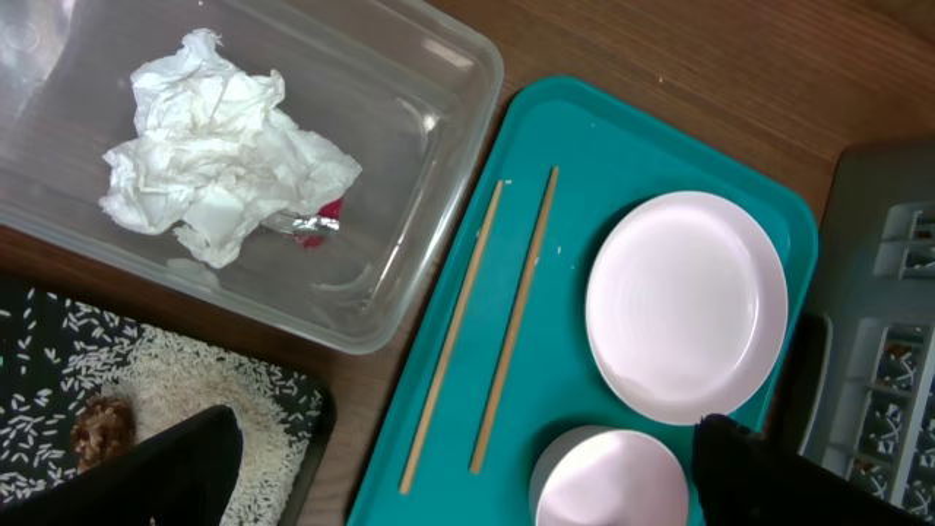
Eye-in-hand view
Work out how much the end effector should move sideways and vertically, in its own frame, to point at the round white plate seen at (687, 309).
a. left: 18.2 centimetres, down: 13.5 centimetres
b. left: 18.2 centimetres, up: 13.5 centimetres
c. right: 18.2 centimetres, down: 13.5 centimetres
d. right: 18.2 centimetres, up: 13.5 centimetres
c.
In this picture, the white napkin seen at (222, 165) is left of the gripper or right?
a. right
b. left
b.
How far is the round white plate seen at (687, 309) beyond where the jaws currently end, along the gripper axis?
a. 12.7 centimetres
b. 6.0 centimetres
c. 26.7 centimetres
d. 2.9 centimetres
c.
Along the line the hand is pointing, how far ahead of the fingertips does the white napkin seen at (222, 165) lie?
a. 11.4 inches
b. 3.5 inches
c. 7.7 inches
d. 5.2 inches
c.
